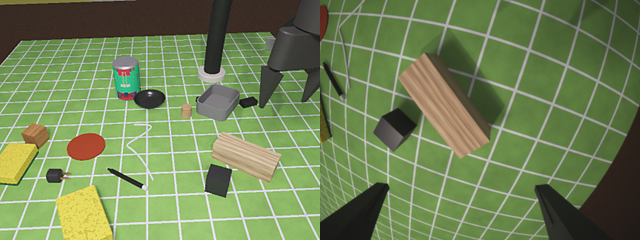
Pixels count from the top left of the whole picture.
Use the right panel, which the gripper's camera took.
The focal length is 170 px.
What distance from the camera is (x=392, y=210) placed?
34.5 centimetres

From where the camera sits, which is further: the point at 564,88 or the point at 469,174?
the point at 469,174

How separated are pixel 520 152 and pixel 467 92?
0.12 m

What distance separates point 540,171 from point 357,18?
0.42 meters

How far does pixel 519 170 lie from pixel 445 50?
218mm

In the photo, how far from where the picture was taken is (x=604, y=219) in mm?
1487

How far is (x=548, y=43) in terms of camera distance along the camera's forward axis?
20.1 centimetres

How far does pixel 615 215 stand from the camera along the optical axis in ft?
4.80

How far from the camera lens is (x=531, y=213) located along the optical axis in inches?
11.85

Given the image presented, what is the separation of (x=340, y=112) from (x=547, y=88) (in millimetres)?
386

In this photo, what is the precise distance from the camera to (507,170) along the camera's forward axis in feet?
0.89

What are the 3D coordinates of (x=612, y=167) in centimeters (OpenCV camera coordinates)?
(126.8, 47.6, 124.2)

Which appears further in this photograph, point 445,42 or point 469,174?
point 469,174

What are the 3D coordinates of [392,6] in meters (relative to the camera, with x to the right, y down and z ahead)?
(-0.137, -0.175, 0.199)

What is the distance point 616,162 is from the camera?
4.004ft

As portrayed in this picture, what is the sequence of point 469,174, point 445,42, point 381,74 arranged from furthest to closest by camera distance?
point 469,174, point 381,74, point 445,42

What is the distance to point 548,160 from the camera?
25.7cm
